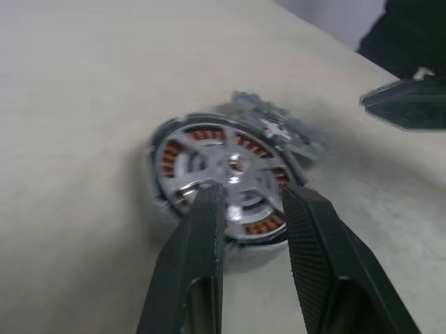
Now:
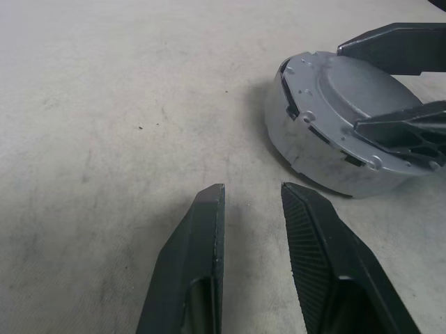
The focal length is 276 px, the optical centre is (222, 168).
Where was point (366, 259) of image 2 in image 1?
on the gripper
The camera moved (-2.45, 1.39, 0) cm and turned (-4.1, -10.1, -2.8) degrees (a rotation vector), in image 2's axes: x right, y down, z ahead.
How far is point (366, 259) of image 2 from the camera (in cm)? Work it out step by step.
In image 1: it moves with the camera, so can't triangulate
Depth ≈ 6.4 cm
